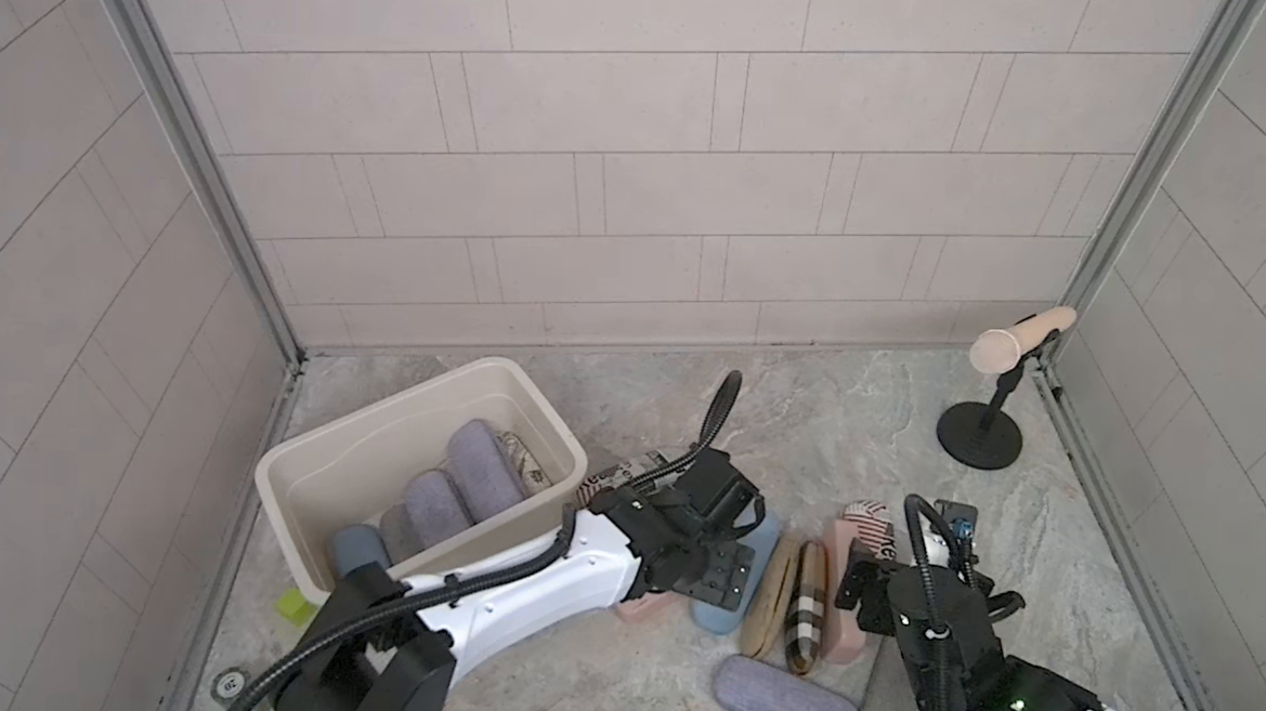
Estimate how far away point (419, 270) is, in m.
1.152
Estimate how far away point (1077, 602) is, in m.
0.956
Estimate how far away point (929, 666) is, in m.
0.618
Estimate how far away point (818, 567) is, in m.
0.919
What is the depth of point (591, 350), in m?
1.252
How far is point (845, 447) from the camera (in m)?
1.110
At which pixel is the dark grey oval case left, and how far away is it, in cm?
(400, 535), 97.5 cm
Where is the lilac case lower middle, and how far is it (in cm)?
(438, 512), 94.5 cm
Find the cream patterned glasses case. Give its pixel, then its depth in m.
(527, 474), 0.992 m
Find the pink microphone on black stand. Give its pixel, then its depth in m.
(987, 437), 1.102 m
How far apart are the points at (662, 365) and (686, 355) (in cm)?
4.2
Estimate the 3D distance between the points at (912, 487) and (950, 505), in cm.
38.5
